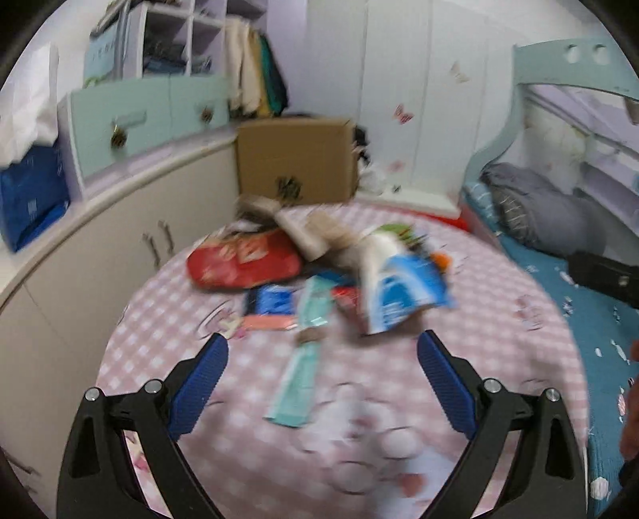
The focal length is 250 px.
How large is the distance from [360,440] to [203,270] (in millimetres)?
215

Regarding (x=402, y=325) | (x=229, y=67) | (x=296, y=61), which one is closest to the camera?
(x=402, y=325)

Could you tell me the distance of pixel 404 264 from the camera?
0.202 metres

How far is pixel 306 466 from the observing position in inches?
4.82

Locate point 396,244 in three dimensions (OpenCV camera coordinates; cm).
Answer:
(7.2, -2.2, 22.8)

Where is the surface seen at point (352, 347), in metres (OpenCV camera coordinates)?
(0.027, 0.070, 0.204)

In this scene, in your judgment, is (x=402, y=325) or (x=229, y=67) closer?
(x=402, y=325)

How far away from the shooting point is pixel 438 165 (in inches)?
54.55

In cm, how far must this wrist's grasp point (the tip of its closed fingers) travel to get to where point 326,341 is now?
8.5

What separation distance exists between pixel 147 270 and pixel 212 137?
0.625 m

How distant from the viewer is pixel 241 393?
16.4 centimetres

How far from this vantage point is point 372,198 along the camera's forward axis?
4.365 feet

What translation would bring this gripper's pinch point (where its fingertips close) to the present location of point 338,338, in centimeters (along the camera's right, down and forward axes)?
(1.6, 2.8, 8.1)

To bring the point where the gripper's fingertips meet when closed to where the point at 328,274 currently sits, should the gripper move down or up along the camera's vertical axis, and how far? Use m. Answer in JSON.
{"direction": "up", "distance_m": 0.027}

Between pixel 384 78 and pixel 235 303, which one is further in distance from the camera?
pixel 384 78

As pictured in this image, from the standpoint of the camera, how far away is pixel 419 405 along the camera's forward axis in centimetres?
15.8

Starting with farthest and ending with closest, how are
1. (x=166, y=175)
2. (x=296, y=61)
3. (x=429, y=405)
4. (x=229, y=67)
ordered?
(x=296, y=61) → (x=229, y=67) → (x=166, y=175) → (x=429, y=405)

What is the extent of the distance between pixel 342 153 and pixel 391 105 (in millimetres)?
779

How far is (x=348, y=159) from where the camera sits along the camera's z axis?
34.09 inches

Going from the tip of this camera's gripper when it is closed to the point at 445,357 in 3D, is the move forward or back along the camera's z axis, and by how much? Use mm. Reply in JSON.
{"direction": "back", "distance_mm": 46}

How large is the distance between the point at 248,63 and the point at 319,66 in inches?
22.15

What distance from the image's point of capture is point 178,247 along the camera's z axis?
661 mm

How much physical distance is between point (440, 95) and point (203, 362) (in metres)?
1.685

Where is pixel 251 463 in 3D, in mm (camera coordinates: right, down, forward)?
(-47, 131, 121)

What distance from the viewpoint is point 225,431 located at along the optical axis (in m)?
0.137

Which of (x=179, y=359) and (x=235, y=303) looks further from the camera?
(x=235, y=303)

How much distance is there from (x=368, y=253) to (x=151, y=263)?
598 mm
